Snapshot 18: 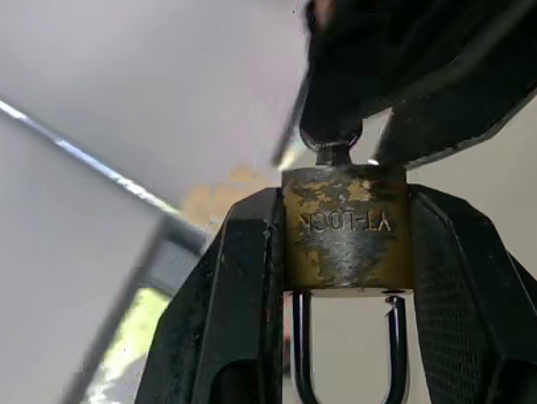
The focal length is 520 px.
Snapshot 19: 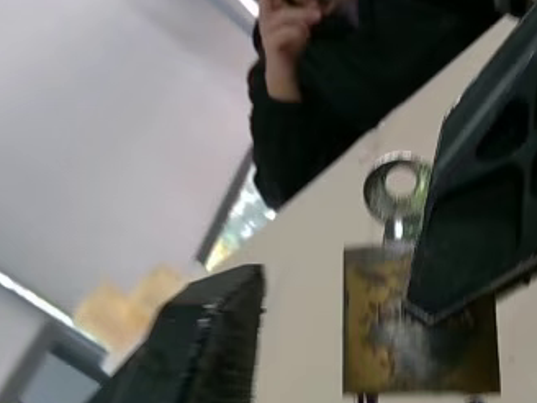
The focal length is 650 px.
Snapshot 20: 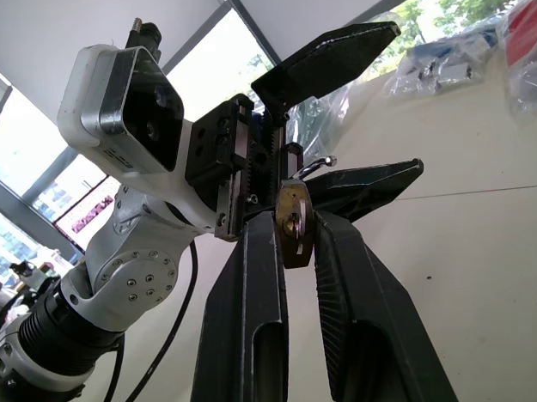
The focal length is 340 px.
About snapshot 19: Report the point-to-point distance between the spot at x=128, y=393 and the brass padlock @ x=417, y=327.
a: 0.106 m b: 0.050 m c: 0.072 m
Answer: b
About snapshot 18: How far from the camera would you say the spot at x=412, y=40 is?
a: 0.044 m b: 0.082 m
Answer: b
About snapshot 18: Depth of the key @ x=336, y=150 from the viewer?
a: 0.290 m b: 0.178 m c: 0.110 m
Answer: c
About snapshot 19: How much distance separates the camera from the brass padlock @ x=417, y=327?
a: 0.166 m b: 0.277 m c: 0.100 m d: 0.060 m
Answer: c
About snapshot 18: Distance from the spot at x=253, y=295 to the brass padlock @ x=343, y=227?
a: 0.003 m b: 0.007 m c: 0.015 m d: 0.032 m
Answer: d
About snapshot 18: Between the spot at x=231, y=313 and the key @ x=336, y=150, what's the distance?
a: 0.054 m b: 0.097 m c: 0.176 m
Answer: a
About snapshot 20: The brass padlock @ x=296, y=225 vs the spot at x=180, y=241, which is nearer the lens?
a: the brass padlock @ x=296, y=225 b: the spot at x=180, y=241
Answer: a
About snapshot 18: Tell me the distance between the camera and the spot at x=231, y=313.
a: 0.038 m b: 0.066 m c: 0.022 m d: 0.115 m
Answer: b
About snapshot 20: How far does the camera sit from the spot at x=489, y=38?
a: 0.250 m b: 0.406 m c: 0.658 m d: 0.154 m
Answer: b
